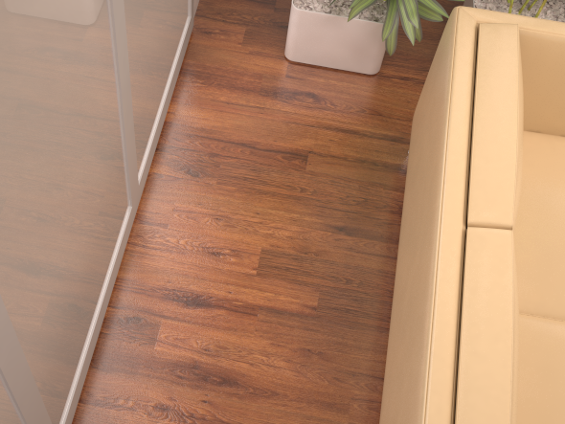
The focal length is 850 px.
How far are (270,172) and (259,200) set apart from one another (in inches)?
5.7

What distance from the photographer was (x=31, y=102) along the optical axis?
1.78 meters

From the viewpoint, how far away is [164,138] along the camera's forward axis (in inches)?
137

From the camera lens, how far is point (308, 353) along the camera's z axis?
3.01m

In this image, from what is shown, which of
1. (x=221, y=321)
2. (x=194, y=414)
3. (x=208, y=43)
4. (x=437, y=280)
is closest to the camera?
(x=437, y=280)

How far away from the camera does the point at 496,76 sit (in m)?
2.68

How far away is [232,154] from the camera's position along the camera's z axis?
346 centimetres

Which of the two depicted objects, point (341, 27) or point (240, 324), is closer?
point (240, 324)

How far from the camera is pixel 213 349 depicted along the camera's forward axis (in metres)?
2.97

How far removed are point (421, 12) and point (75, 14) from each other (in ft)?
6.17

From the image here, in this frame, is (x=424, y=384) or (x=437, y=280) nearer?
(x=424, y=384)

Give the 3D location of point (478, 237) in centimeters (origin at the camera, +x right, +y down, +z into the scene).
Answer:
(53, 7, 235)

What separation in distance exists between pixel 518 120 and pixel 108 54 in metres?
1.22

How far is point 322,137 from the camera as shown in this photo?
355cm

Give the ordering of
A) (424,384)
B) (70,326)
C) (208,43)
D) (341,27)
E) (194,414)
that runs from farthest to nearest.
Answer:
(208,43) > (341,27) > (194,414) > (70,326) > (424,384)

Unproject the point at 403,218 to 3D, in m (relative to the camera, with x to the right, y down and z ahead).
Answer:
(0.43, 0.03, 3.07)

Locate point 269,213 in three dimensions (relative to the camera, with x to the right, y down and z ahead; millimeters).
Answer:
(-52, 8, 3318)

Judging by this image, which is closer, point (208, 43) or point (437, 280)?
point (437, 280)

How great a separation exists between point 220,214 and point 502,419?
1536 mm

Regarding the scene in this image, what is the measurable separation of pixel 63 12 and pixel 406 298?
1.36m

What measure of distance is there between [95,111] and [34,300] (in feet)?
1.90

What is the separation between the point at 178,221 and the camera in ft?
10.7

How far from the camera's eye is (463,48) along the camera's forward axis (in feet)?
9.12
